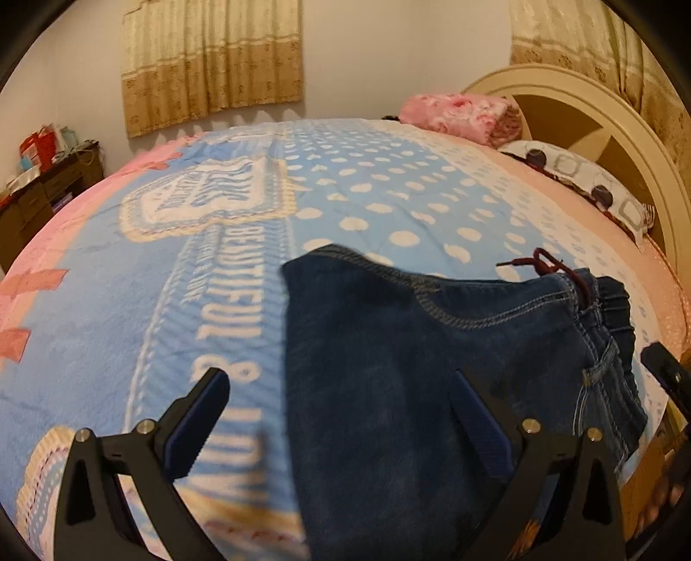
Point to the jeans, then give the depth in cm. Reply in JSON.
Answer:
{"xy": [432, 367], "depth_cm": 11.7}

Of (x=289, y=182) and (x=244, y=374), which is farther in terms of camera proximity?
(x=289, y=182)

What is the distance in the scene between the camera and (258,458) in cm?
11.5

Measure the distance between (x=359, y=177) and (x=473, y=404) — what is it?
1.285 ft

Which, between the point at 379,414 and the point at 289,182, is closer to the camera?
the point at 379,414

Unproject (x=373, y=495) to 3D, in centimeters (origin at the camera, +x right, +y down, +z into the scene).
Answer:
(1.5, 8.2, 8.4)

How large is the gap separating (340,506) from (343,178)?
411mm

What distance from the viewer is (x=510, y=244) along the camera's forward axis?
26.7 centimetres

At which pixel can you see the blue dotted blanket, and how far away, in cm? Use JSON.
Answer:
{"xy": [388, 194], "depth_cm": 34.8}

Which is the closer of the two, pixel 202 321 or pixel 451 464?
pixel 451 464

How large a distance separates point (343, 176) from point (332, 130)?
0.569 metres

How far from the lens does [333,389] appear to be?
110mm

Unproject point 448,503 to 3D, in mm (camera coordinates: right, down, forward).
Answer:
(45, 85, 75)

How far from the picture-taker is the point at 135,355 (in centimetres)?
15.3

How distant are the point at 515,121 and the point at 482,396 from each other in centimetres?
140.7

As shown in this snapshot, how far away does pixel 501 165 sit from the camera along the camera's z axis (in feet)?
1.868

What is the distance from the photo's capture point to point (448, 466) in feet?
0.283

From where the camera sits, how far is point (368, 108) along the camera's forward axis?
1777mm

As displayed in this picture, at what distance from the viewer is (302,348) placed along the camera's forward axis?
0.122 meters
